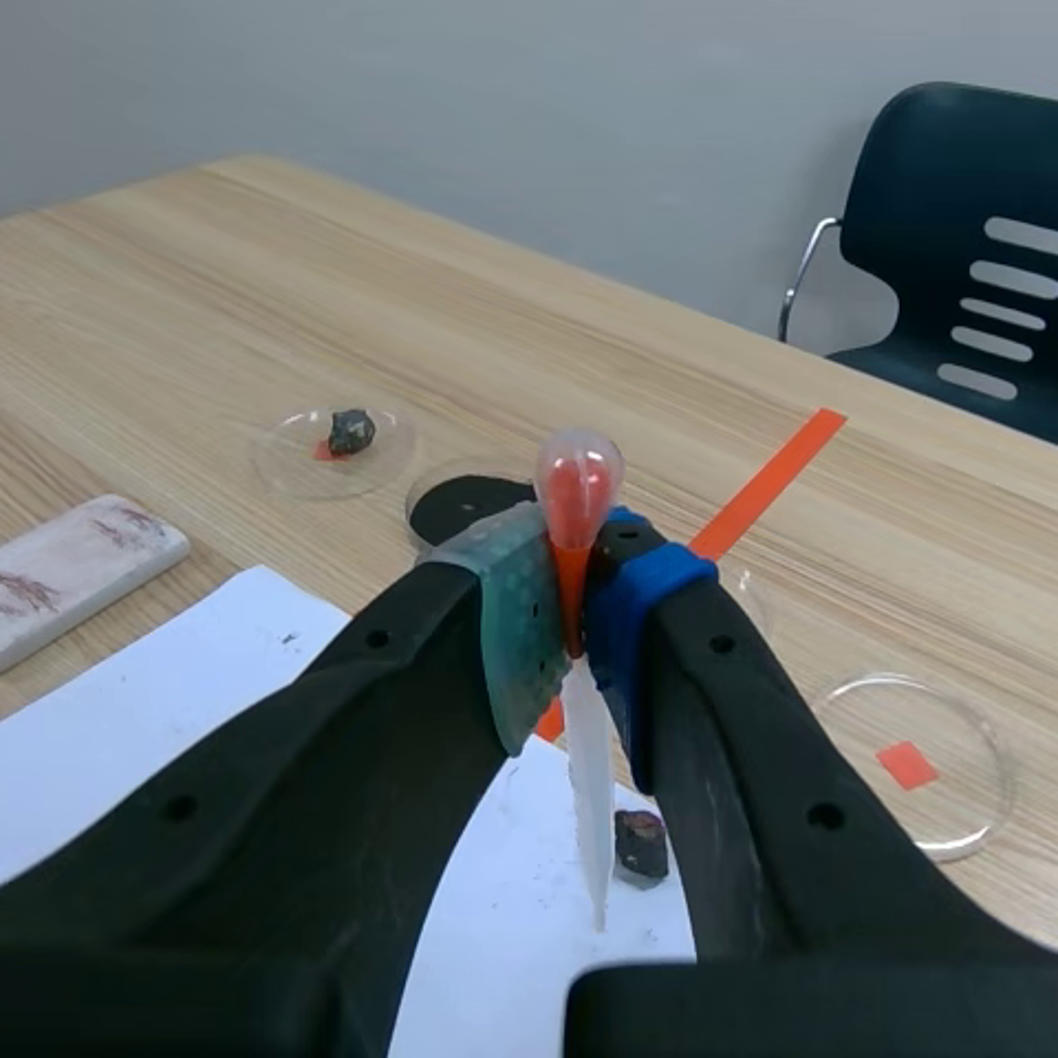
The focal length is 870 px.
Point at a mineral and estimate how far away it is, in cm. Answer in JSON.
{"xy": [640, 843], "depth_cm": 32.0}
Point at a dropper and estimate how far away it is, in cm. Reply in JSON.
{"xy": [594, 818], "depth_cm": 14.7}
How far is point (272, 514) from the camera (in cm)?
47.0
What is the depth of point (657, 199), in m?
1.21
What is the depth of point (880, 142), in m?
1.02
